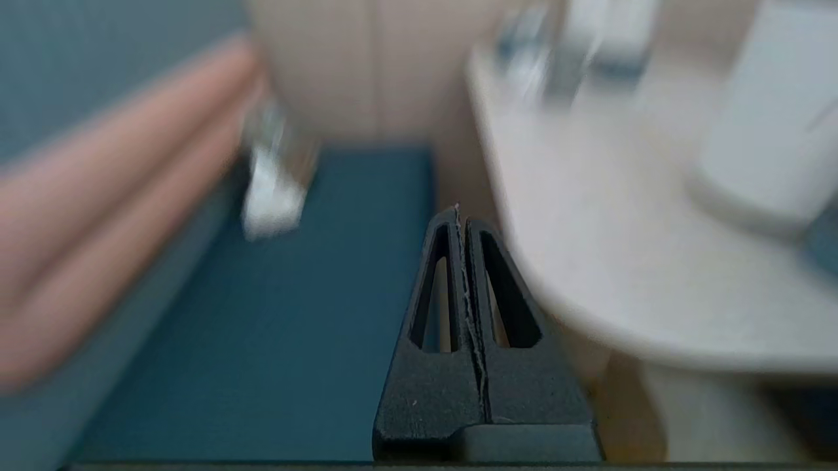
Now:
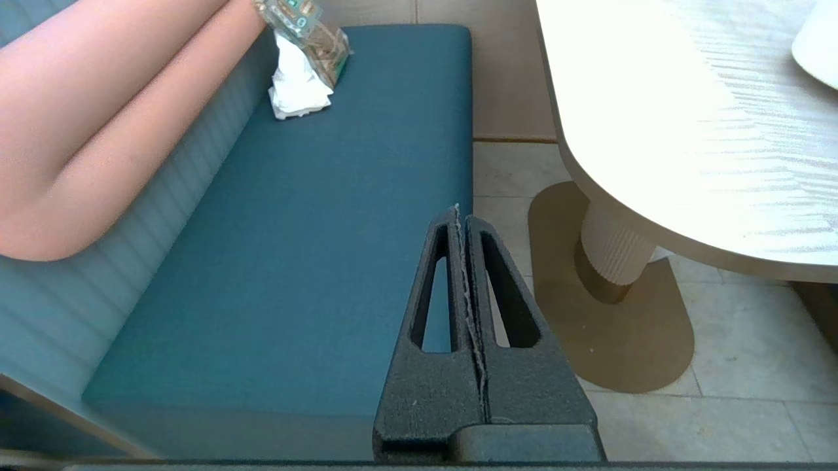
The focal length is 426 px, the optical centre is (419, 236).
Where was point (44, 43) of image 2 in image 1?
[34, 178]
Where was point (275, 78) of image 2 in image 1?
[247, 197]
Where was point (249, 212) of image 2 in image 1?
[216, 329]
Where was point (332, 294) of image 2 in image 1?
[299, 412]
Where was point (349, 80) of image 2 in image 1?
[319, 198]
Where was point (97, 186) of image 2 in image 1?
[63, 310]
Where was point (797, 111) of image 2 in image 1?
[703, 229]
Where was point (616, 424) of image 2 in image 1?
out of view
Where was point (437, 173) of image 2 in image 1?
[402, 284]
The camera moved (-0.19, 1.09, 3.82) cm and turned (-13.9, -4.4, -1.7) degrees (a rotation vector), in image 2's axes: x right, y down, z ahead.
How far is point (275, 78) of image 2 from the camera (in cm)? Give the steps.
Match in image 1: (247, 197)
Lens distortion: small
With the camera's turn undone = (247, 197) rotated by (13.9, 4.4, 1.7) degrees = (279, 86)
Disparity in y = 86 - 78 = 8 px, too small to triangulate
Depth ≈ 101.4 cm
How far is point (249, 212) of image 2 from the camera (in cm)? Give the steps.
Match in image 1: (216, 329)
Lens distortion: small
With the camera's turn undone = (216, 329) rotated by (13.9, 4.4, 1.7) degrees = (258, 218)
Disparity in x = 258 - 249 = 9 px, too small to triangulate
Depth ≈ 80.4 cm
